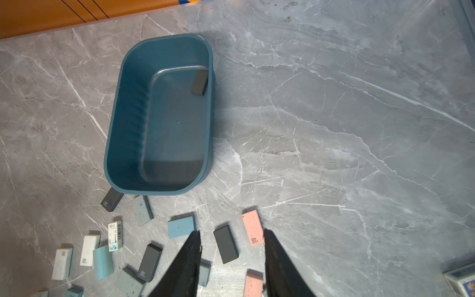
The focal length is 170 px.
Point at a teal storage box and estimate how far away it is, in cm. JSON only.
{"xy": [120, 144], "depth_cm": 27.9}
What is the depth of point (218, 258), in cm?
26.1
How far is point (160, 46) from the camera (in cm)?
29.9
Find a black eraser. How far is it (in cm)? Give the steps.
Pixel: (225, 246)
Edge pixels: (217, 245), (234, 240)
Size in the image = √((234 − 217)² + (245 − 240)²) = 18 px
Real size ≈ 2.8 cm
Distance = focal length × real size ÷ size in the image = 170 × 2.8 ÷ 18 = 26.4 cm
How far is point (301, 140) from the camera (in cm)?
27.8
